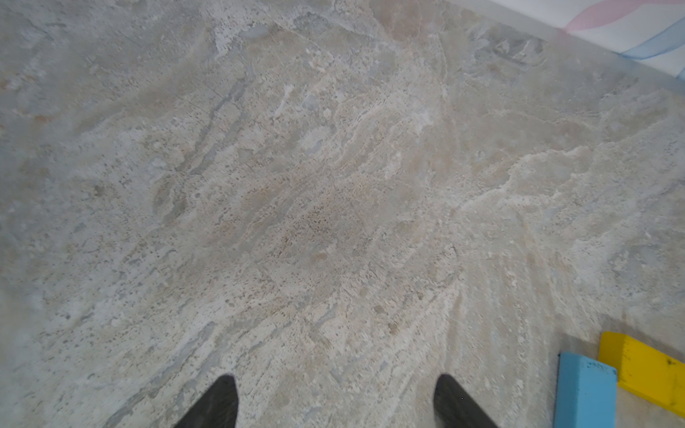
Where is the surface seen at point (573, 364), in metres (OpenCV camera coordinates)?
(0.146, 0.090, 0.191)

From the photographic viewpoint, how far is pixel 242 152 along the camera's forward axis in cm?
18.6

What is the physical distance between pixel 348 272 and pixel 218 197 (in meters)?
0.09

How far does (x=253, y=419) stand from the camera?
156mm

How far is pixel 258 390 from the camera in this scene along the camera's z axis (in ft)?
0.52

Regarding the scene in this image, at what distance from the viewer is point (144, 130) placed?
0.18 m

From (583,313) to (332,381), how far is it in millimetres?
184

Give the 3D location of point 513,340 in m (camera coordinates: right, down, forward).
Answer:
(0.112, 0.078, 0.198)

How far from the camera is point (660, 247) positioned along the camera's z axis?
0.793 feet

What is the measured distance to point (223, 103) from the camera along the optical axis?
0.19 m

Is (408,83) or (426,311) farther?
(408,83)

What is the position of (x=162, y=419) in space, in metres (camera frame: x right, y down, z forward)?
(-0.091, 0.097, 0.147)

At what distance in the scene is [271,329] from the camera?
167 millimetres

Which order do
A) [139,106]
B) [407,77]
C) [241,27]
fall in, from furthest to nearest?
[407,77], [241,27], [139,106]

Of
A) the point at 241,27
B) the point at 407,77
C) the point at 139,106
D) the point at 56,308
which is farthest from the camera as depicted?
the point at 407,77

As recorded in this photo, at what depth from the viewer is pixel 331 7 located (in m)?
0.22

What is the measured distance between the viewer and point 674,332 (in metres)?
0.23

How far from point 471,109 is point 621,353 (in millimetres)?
183

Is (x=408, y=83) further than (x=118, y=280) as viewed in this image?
Yes

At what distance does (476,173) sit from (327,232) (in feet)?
0.39

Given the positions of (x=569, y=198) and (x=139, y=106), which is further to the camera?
(x=569, y=198)

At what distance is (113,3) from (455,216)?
259 millimetres

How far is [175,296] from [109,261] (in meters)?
0.04
